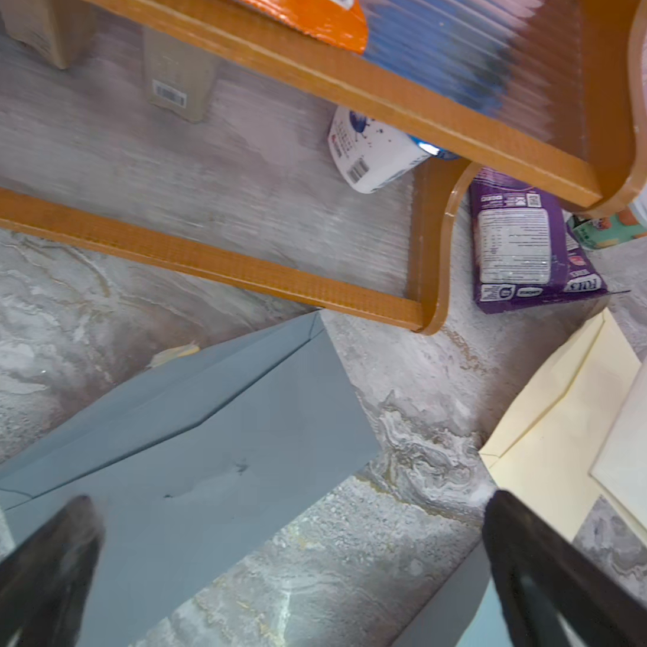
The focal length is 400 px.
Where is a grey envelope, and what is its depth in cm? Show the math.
Pixel: (196, 459)
Endpoints: (132, 379), (248, 554)
Size in pixels = √((248 − 132)² + (554 − 379)²) = 210 px
True size ≈ 12.8 cm
Depth = focal length × true size ÷ size in pixels = 400 × 12.8 ÷ 210 = 24.4 cm
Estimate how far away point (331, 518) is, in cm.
27.5
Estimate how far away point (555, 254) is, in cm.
34.6
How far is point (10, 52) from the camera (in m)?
0.259
